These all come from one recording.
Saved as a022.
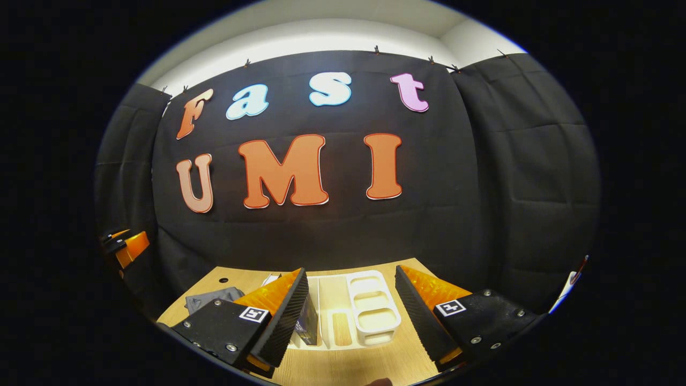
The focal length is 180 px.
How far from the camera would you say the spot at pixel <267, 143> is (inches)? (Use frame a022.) 24.7
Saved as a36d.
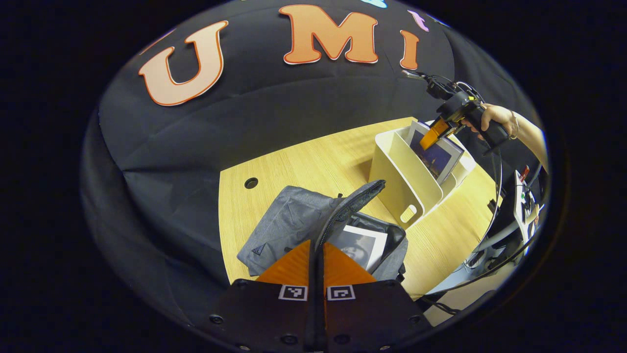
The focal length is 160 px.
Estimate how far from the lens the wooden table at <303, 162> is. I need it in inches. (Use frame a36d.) 24.5
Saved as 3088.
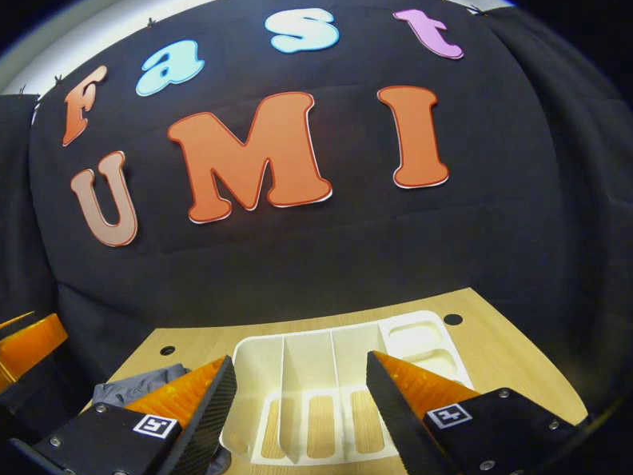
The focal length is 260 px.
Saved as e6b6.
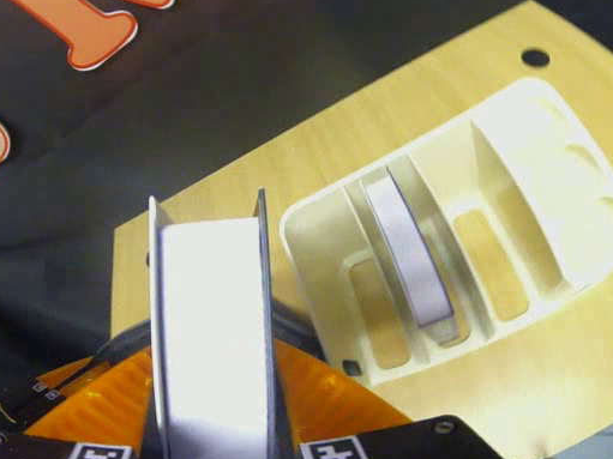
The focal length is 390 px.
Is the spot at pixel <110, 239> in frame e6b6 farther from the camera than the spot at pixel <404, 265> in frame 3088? Yes
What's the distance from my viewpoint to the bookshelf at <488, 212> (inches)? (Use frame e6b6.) 20.5
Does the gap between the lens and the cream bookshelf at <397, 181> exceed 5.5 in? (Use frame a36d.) Yes
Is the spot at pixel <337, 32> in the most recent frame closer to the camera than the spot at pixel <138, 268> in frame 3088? Yes
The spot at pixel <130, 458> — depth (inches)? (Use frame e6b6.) 2.5
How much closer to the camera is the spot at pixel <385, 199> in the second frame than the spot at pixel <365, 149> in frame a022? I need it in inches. 9.4
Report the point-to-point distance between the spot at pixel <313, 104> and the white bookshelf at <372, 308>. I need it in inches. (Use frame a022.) 33.5
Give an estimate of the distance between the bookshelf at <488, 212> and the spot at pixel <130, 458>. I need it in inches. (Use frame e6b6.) 21.8
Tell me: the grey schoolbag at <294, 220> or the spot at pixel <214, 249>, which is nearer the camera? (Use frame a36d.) grey schoolbag at <294, 220>
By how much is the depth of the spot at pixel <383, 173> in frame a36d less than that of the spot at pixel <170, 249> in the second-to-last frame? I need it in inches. 9.2
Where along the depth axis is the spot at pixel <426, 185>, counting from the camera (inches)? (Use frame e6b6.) 17.0
